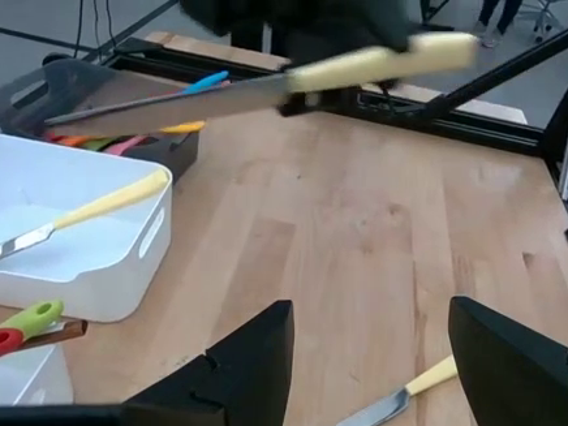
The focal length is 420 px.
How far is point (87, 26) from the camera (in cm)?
278.2
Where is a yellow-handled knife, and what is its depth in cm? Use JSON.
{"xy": [443, 51], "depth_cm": 21.7}
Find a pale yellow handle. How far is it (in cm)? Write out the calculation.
Location: (141, 189)
Edge pixels: (58, 228), (167, 176)
Apparent size = √((167 - 58)² + (228 - 176)²) = 121 px
Real size ≈ 10.7 cm
Distance = focal length · real size / apparent size = 420 · 10.7 / 121 = 37.1 cm
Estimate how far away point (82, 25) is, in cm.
279.3
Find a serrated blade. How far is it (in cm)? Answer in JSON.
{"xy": [391, 405], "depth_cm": 34.4}
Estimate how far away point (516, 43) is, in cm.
365.8
